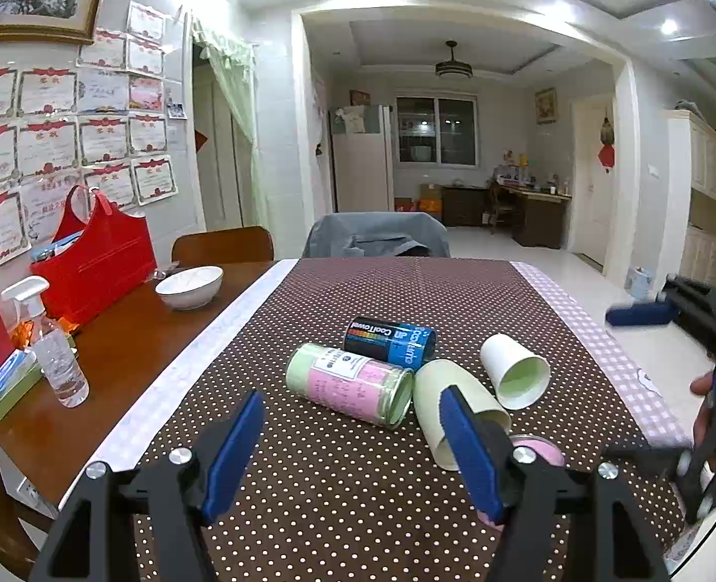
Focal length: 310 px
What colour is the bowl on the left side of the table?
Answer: White
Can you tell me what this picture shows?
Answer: Black and blue gripper fingers reach over a dotted tablecloth with several cups and containers lying on their sides, in a home with certificates on the wall and a further room behind.
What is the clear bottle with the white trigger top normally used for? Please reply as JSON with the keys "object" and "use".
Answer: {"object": "spray bottle", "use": "spraying liquid, such as water or cleaner"}
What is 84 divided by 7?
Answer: 12
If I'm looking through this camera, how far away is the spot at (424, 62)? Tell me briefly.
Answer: About 362.0 centimeters.
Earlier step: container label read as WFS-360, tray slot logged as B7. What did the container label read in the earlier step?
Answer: WFS-360
